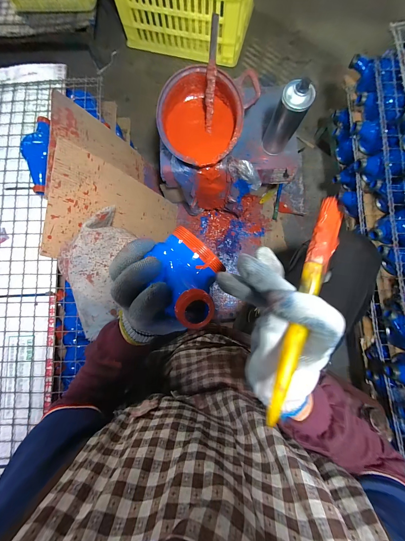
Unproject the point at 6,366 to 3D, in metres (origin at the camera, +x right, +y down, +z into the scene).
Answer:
(-0.483, 0.233, 0.514)

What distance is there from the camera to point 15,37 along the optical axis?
32.36 inches

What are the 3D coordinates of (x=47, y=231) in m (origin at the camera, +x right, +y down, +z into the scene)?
(-0.328, -0.084, 0.434)

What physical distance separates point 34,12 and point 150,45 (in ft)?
1.504

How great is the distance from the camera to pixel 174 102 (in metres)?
0.526

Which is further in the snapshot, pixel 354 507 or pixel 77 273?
pixel 77 273

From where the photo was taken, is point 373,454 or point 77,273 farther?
point 77,273

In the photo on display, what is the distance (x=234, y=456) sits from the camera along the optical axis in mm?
220

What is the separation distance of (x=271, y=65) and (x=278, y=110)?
706 millimetres

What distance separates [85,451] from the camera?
224mm

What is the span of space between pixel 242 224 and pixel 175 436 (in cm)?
70.2

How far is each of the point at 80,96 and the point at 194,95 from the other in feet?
1.089

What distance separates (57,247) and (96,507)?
436 millimetres

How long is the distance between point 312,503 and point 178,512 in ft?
0.350

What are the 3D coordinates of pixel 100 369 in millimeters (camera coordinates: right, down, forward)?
(-150, 143, 311)

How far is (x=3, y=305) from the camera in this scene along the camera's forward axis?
526 millimetres

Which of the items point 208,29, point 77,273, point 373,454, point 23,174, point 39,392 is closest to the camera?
point 373,454

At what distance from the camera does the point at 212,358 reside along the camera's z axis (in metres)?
0.402

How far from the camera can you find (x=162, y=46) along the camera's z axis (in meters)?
0.890

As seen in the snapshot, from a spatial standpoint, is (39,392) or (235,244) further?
(235,244)

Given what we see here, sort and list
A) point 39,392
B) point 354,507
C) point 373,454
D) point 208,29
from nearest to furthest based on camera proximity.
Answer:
point 354,507
point 373,454
point 39,392
point 208,29

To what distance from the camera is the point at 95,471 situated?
0.203m

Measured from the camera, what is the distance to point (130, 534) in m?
0.162
